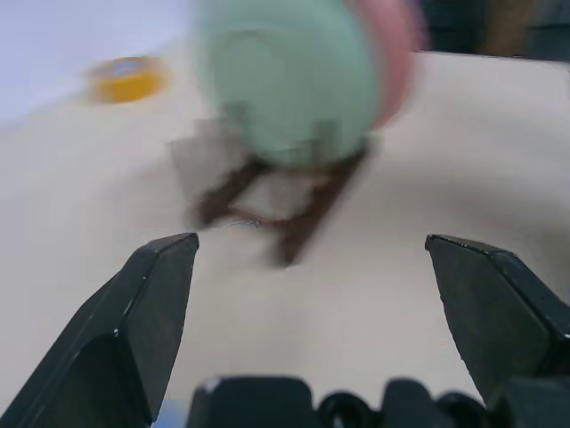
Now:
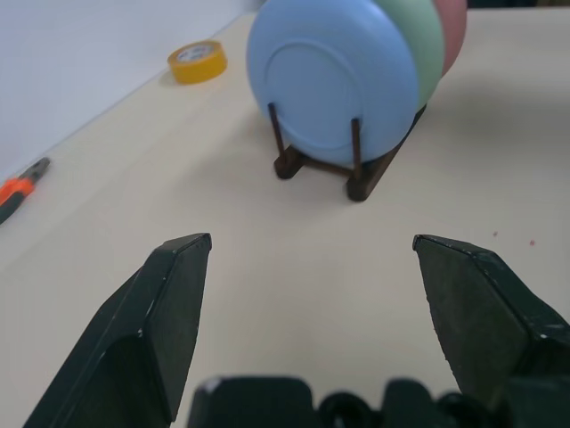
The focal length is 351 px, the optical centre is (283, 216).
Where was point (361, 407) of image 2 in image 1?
on the gripper
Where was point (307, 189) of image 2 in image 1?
[230, 243]
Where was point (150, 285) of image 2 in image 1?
on the gripper
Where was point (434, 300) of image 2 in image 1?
on the gripper
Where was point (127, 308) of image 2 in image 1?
on the gripper
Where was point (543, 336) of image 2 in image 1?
on the gripper
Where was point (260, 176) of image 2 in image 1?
[175, 222]
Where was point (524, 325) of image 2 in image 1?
on the gripper
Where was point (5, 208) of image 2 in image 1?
out of view
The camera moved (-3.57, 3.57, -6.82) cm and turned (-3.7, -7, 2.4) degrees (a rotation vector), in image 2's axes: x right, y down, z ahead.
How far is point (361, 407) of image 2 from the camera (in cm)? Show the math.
In image 1: it moves with the camera, so can't triangulate
Depth ≈ 5.6 cm
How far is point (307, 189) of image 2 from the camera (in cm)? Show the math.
In image 1: (230, 243)
Lens distortion: small
With the camera's turn undone = (230, 243) rotated by (3.7, 7, -2.4) degrees = (274, 221)
Parallax in x = 274 − 307 = -33 px
Pixels from centre = 274 − 283 = -9 px
Depth = (focal length × move right − pixels from centre × move ahead) / parallax = (351 × (-3.57) − (-9) × (-6.82)) / (-33) = (-1253.07 − 61.38) / (-33) = -1314.45 / (-33) = 39.8 cm
